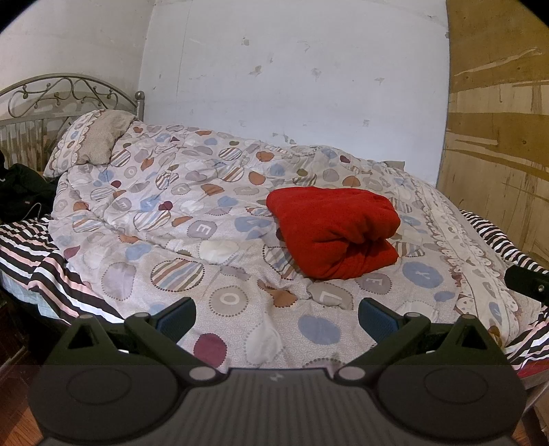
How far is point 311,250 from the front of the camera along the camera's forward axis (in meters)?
0.330

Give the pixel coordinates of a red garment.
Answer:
(335, 232)

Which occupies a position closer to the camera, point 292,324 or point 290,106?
point 292,324

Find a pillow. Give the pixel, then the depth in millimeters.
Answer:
[93,140], 676 millimeters

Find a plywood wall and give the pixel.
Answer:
(498, 120)

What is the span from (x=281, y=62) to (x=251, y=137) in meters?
0.577

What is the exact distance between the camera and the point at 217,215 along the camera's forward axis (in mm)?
503

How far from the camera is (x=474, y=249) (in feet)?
1.483

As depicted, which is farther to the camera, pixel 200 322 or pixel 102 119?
pixel 102 119

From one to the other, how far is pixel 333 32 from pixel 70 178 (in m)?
1.721

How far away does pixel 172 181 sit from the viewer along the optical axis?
0.618 meters

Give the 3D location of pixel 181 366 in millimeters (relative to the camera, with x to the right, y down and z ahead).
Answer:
(-27, 35, 60)

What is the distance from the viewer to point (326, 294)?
0.324 m

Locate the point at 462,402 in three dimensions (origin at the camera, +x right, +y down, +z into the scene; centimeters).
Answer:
(4.2, 3.7, 3.7)

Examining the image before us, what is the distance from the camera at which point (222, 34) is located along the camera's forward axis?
134.3 cm

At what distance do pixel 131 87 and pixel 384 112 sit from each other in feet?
6.067

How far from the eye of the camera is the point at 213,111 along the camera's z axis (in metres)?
1.584

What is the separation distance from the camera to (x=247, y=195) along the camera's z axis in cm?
61.8

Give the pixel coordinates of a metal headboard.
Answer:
(65, 93)

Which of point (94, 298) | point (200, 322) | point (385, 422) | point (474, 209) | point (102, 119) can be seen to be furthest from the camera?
point (474, 209)

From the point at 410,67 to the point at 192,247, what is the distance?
5.947ft
